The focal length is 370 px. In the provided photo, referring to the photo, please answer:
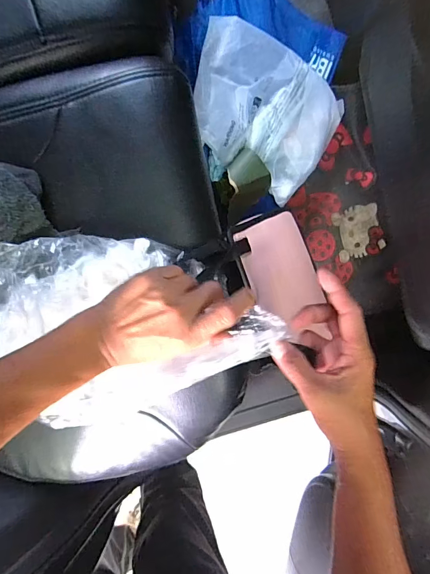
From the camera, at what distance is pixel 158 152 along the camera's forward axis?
44.5 cm

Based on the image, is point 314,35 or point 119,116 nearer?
point 119,116

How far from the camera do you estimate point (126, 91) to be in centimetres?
42.9

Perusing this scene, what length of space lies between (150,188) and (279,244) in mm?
236

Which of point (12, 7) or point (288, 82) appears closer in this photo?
point (12, 7)

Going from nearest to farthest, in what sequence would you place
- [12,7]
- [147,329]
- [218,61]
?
[147,329]
[12,7]
[218,61]

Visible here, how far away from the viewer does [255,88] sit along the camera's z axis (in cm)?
67.5

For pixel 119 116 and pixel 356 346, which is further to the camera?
pixel 119 116

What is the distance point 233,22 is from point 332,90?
219mm

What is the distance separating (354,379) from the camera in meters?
0.338

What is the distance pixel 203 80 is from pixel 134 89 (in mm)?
288

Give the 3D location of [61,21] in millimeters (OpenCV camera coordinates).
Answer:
(-173, -299, 419)

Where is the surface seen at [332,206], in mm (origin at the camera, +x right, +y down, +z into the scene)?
(264, -181, 837)

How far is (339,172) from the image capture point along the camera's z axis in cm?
82.5

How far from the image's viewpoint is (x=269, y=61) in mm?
691

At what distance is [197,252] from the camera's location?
460 mm

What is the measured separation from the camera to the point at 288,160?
0.712m

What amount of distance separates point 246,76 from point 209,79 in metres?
0.071

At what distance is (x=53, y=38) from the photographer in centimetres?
42.6

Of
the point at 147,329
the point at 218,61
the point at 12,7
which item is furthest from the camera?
the point at 218,61

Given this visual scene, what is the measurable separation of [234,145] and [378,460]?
1.736 ft

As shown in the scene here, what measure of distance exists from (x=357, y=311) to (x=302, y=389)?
0.289 feet

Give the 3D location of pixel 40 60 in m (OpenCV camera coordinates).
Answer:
(-0.203, -0.263, 0.433)
